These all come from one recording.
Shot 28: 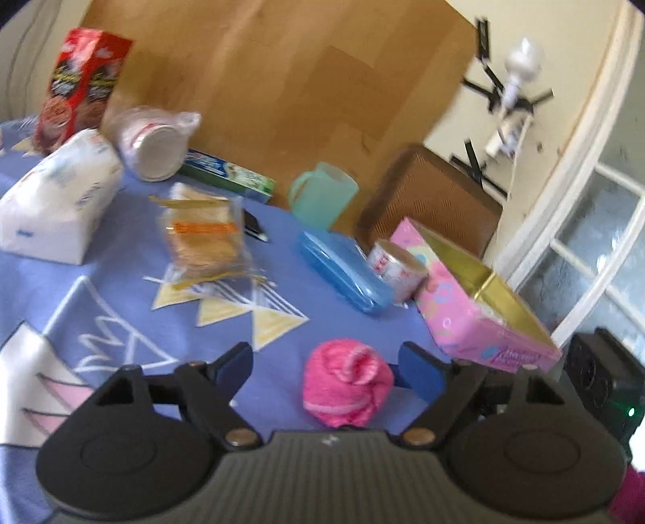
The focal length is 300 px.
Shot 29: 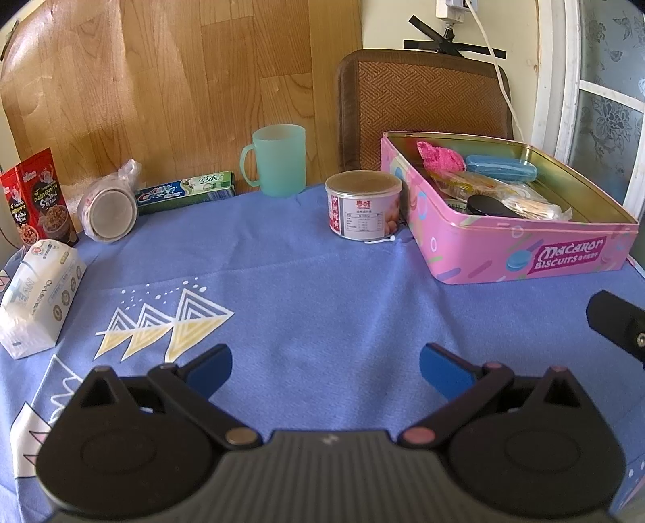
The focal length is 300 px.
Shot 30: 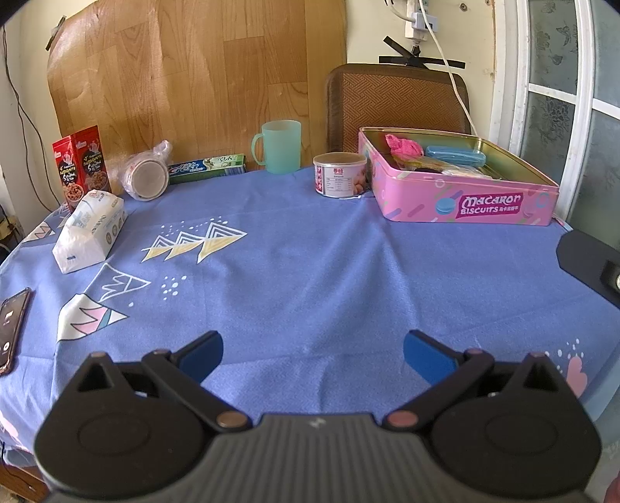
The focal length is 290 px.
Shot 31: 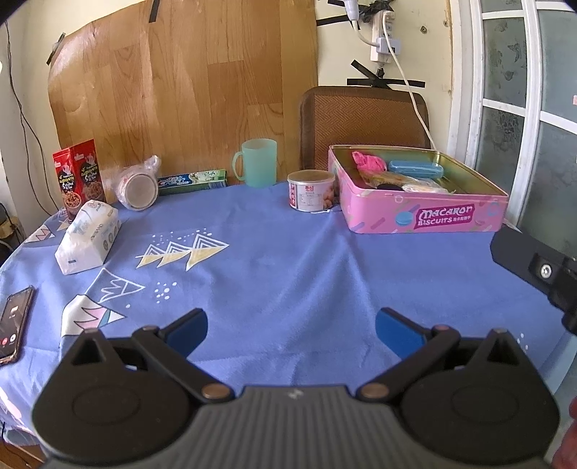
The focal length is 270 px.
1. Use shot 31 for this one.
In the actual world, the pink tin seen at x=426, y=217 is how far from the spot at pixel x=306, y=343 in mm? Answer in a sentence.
The segment joining the pink tin seen at x=426, y=217 and the spot at pixel x=306, y=343 has a length of 262 mm.
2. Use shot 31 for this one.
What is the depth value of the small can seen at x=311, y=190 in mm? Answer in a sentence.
The small can seen at x=311, y=190 appears at a camera distance of 431 mm.
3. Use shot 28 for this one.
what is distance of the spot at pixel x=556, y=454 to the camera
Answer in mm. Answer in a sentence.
The depth at the spot at pixel x=556, y=454 is 43 mm.
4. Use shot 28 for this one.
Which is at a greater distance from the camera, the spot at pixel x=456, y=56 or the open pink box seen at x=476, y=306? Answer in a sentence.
Of the two, the spot at pixel x=456, y=56 and the open pink box seen at x=476, y=306, the farther is the spot at pixel x=456, y=56.
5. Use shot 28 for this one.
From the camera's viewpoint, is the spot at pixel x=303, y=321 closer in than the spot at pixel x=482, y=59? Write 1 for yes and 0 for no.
1
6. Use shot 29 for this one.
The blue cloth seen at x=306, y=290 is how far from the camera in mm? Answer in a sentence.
From where the picture was taken, the blue cloth seen at x=306, y=290 is about 256 mm away.
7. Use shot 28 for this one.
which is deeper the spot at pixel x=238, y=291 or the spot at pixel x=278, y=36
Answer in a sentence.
Measured from the camera, the farther of the spot at pixel x=238, y=291 and the spot at pixel x=278, y=36 is the spot at pixel x=278, y=36.
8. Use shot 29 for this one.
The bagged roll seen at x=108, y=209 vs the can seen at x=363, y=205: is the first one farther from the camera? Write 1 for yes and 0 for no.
1
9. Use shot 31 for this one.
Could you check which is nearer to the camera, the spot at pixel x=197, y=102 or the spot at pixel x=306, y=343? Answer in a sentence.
In the depth comparison of the spot at pixel x=197, y=102 and the spot at pixel x=306, y=343, the closer one is the spot at pixel x=306, y=343.
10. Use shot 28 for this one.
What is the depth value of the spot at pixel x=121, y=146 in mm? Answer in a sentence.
The depth at the spot at pixel x=121, y=146 is 301 mm.
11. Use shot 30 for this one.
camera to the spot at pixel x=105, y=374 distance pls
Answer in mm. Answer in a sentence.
The camera is separated from the spot at pixel x=105, y=374 by 69 mm.
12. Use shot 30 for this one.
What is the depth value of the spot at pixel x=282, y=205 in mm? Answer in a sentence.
The depth at the spot at pixel x=282, y=205 is 409 mm.
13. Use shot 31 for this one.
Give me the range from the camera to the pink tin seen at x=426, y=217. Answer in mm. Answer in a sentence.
The distance between the lens and the pink tin seen at x=426, y=217 is 365 mm.
